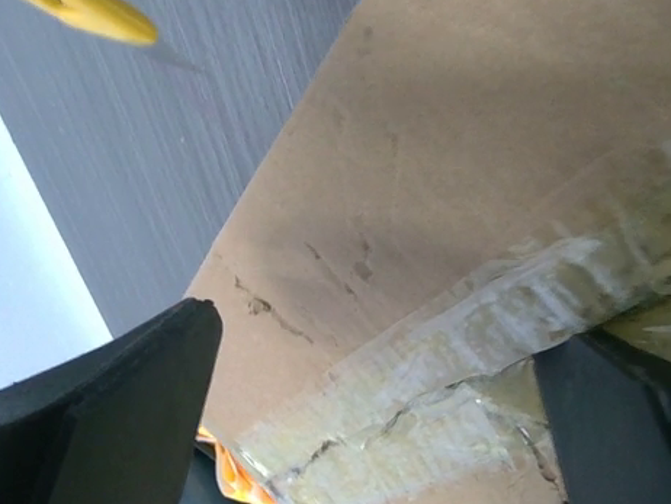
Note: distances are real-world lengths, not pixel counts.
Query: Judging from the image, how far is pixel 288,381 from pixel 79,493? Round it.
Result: The distance is about 12 cm.
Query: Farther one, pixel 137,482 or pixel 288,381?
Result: Pixel 288,381, it's more distant.
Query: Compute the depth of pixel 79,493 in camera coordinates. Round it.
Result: About 8 cm from the camera.
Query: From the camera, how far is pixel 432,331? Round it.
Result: 14 cm from the camera.
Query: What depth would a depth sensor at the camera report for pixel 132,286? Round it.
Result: The camera is 53 cm from pixel 132,286.
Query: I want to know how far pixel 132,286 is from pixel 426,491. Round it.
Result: About 41 cm, straight-line.
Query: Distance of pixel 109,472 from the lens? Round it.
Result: 9 cm or so.
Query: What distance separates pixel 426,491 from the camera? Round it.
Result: Around 18 cm.
